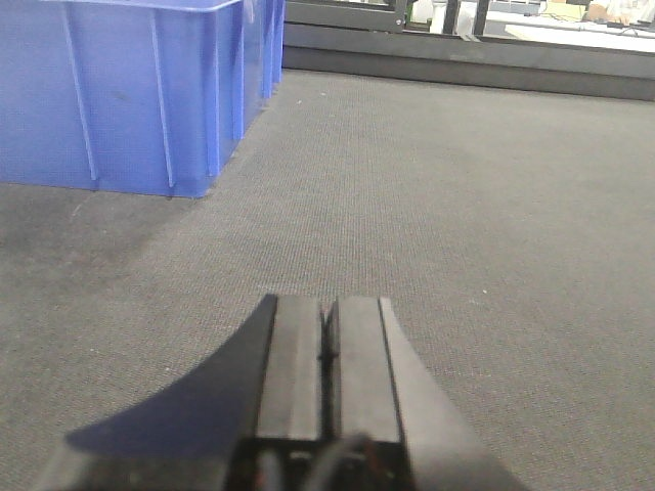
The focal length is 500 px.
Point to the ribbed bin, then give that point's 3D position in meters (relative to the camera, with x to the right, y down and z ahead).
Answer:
(134, 92), at (-0.146, -0.106, 0.414)

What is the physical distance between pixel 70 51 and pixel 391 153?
35.9cm

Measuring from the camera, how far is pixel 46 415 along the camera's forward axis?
0.817ft

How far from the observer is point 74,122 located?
0.427 m

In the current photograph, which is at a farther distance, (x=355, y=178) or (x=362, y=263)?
(x=355, y=178)

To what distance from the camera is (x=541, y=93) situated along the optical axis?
0.978 meters

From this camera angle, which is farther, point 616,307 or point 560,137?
point 560,137

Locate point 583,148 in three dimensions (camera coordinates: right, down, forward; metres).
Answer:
(0.373, -0.103, 0.707)

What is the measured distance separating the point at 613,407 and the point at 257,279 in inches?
8.95

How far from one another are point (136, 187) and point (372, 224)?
20.9 cm

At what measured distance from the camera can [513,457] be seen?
0.251 metres

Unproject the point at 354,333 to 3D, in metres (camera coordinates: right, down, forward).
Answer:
(0.008, 0.021, 0.097)

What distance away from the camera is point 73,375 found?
26.7 cm

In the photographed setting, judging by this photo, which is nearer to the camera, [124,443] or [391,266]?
[124,443]

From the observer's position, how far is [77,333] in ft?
0.965

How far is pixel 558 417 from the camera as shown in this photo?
27.3 cm

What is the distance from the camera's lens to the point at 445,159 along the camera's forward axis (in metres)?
0.618

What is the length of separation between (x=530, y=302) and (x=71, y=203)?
1.249ft
